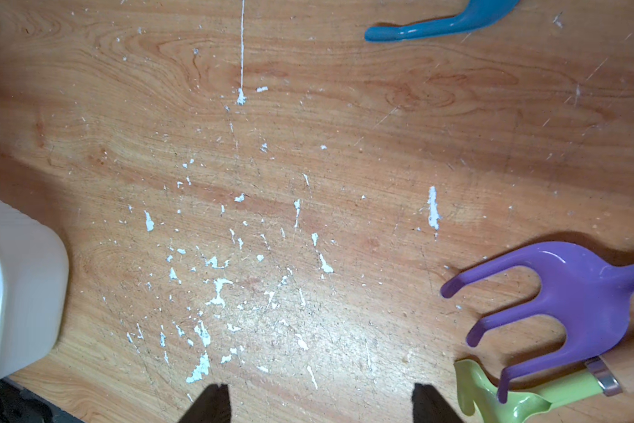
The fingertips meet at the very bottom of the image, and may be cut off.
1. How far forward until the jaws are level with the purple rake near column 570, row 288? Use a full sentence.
Counting only the direction the gripper points, the purple rake near column 570, row 288 is ahead of the jaw tips by 0.092m.
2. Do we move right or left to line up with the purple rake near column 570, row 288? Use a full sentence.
In this image, the purple rake near column 570, row 288 sits on the gripper's right.
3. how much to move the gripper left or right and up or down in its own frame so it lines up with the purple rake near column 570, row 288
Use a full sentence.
The sideways and vertical offset from the gripper's axis to the purple rake near column 570, row 288 is 0.148m right and 0.026m down.
